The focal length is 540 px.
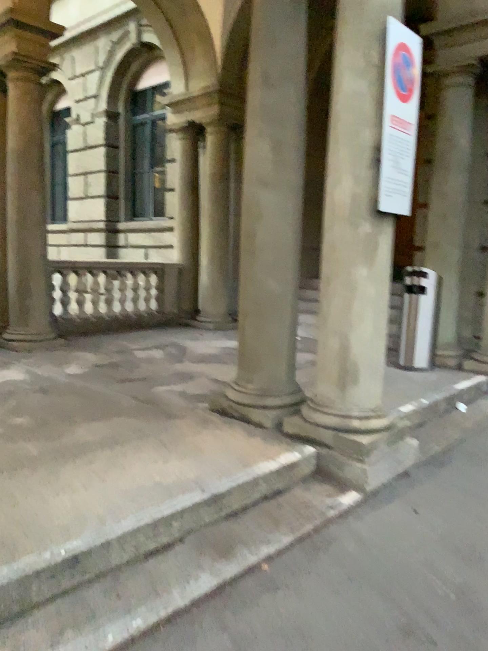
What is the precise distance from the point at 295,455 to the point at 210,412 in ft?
2.94

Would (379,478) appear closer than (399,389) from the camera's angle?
Yes

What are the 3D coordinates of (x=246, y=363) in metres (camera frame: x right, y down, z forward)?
(0.02, 0.31, 3.69)

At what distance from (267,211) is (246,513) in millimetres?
1874

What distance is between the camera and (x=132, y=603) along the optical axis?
78.0 inches

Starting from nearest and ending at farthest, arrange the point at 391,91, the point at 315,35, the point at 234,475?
the point at 234,475
the point at 391,91
the point at 315,35

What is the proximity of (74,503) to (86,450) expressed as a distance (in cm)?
66

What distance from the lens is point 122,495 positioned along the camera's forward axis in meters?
2.47

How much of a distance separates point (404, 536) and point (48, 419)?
7.59 ft

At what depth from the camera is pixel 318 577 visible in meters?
2.26

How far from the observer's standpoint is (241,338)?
3.67 meters

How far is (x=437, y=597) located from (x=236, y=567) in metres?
0.81

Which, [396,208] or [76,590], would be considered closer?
[76,590]

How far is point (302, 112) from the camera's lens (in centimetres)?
347

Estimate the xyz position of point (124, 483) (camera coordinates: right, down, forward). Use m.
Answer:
(-0.57, 0.80, 2.61)

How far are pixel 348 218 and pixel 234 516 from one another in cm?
173

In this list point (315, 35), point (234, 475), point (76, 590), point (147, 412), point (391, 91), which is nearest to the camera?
point (76, 590)

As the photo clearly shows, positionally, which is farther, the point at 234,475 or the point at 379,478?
the point at 379,478

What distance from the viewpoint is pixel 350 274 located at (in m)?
3.12

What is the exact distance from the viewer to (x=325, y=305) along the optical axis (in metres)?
3.19

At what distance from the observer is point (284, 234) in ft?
11.6

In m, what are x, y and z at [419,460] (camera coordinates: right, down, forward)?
(1.11, 0.89, 3.41)

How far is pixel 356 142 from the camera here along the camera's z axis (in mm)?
3068
